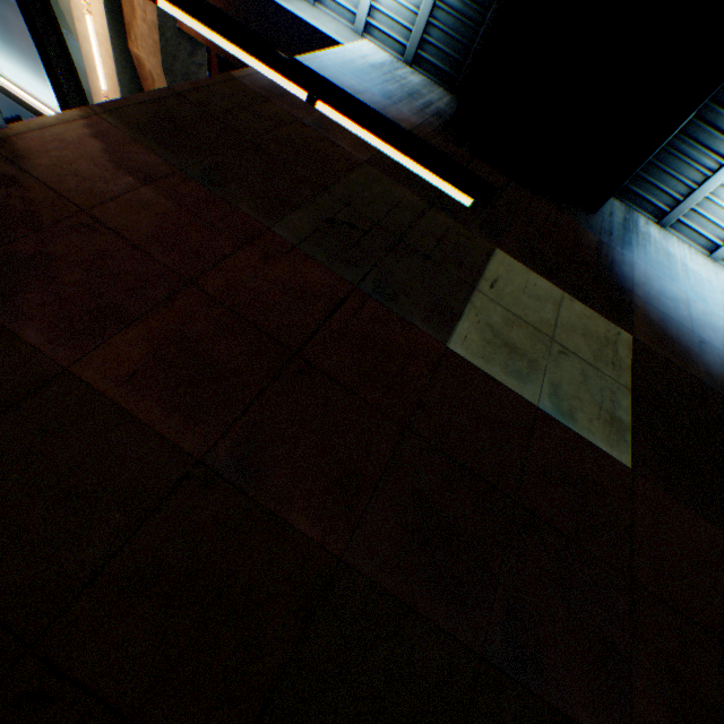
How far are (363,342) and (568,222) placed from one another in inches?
274

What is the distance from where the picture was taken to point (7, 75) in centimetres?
1952

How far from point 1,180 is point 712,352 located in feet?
39.2

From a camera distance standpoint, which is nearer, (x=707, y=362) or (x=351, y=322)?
(x=351, y=322)

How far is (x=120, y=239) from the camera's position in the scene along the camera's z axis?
13.9ft

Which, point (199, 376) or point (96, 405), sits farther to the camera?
point (199, 376)

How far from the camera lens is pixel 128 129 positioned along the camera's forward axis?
5.27m

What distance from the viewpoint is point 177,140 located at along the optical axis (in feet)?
18.0

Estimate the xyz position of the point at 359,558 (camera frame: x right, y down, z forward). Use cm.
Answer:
(-3, 176, 325)

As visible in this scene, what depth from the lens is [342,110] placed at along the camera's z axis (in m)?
4.09

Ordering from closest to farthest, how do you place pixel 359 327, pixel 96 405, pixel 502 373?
pixel 96 405, pixel 359 327, pixel 502 373

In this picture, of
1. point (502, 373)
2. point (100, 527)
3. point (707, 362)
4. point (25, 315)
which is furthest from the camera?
point (707, 362)

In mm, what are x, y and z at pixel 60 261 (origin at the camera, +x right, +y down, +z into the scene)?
(-3190, -1059, 3830)

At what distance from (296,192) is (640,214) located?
10.5 metres

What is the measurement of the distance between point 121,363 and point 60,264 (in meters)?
1.40

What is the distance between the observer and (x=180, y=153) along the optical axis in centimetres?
537

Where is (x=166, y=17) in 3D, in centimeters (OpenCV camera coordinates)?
(-609, -1076, 1130)

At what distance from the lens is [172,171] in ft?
16.8

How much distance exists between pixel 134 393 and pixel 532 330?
554 centimetres

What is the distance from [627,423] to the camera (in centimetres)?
542

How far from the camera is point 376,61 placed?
396 inches

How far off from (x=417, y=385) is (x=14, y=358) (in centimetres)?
401

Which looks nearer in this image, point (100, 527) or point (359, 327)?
point (100, 527)
